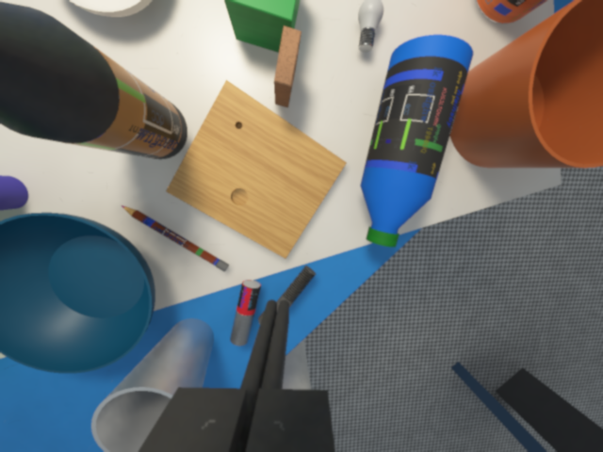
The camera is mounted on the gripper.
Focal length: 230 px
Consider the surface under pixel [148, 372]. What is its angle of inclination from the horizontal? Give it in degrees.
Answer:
roughly 84°
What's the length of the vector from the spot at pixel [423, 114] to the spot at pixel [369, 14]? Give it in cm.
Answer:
roughly 10.9 cm
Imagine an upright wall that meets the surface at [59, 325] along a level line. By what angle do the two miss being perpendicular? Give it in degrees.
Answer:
roughly 48°
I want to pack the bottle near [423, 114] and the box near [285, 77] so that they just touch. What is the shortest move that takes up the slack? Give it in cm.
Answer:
roughly 8.1 cm
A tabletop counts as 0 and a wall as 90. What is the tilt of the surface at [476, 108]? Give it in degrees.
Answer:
roughly 87°
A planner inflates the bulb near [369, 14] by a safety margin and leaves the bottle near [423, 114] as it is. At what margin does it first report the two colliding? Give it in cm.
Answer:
roughly 1.9 cm
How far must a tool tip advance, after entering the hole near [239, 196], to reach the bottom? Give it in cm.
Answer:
roughly 0.6 cm
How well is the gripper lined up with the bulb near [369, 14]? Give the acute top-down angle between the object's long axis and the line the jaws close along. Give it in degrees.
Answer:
roughly 84°
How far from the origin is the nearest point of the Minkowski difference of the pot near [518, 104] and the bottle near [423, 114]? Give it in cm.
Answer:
roughly 1.8 cm
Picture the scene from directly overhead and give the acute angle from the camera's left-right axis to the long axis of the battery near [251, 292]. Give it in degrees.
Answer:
roughly 76°
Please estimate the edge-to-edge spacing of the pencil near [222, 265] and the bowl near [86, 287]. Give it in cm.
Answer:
roughly 2.0 cm
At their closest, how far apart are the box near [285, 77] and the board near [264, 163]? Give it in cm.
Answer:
roughly 0.9 cm
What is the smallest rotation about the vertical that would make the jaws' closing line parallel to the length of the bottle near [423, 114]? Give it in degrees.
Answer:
roughly 80°
